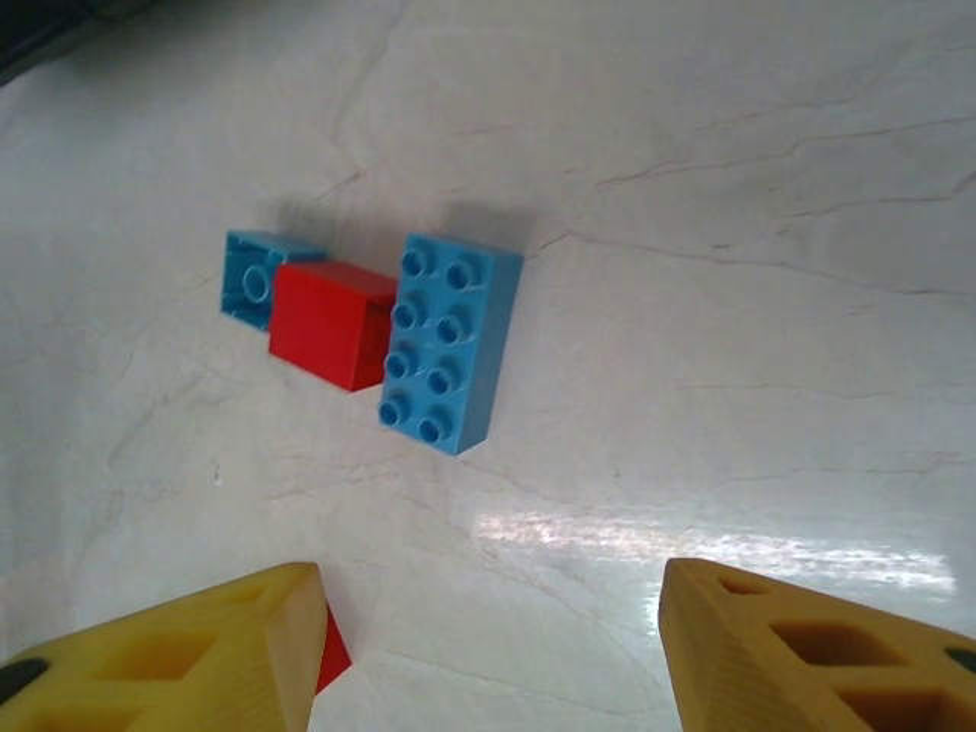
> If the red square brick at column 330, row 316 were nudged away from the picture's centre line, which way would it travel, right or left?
left
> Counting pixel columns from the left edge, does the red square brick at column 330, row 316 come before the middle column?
yes
